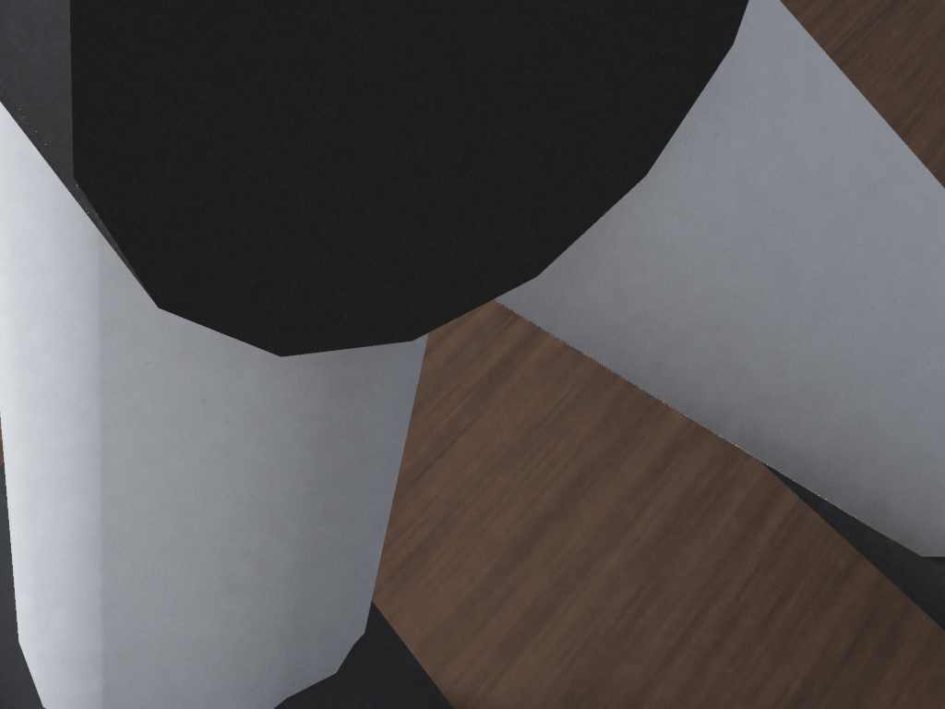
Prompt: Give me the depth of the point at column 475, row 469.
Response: 0.498 metres

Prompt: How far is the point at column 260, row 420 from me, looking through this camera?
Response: 0.203 metres

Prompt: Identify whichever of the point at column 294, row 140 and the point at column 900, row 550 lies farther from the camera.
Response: the point at column 900, row 550

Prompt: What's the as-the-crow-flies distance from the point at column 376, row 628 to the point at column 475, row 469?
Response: 0.201 metres

